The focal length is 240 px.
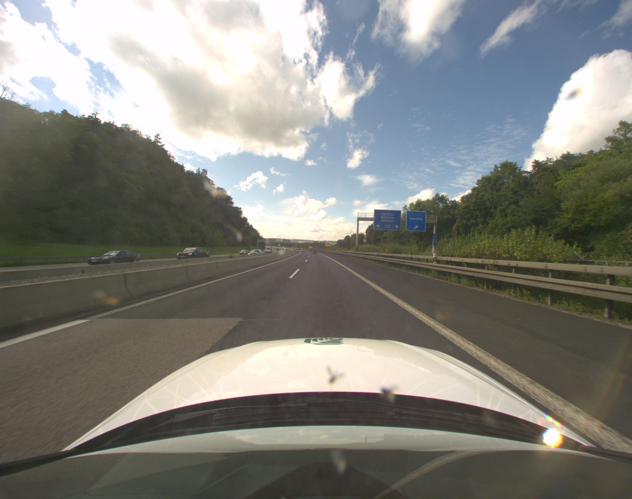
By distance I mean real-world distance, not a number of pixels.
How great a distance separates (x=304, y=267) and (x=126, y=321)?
51.7 ft

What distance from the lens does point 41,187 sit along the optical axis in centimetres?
4028

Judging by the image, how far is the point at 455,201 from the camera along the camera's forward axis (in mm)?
56439

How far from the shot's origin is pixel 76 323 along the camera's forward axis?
5.05 m

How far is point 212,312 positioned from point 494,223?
40680mm

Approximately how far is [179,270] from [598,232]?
34083mm

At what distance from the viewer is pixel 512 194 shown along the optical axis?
33.9 m

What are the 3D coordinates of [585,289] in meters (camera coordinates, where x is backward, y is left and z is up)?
(-5.61, -6.30, -0.97)

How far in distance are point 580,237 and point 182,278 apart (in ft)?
114

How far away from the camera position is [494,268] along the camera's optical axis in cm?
880

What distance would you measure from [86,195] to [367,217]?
6388cm

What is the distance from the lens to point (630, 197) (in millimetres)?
21102

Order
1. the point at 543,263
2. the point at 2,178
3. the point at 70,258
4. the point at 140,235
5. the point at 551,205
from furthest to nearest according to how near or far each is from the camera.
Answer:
1. the point at 140,235
2. the point at 2,178
3. the point at 70,258
4. the point at 551,205
5. the point at 543,263

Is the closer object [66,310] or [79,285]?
[66,310]

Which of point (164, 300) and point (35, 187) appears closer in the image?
point (164, 300)

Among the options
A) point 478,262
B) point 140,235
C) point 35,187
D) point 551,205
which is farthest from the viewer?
point 140,235

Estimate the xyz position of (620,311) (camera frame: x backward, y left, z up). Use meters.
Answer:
(-5.50, -6.98, -1.46)

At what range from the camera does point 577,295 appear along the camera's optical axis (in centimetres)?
656

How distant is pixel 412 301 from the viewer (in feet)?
22.6

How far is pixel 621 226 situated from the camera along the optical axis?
20177mm

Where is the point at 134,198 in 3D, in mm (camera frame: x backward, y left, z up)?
(-63922, 50177, 13133)

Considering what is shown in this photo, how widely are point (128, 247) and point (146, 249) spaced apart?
3.60m

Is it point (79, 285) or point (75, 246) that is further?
point (75, 246)
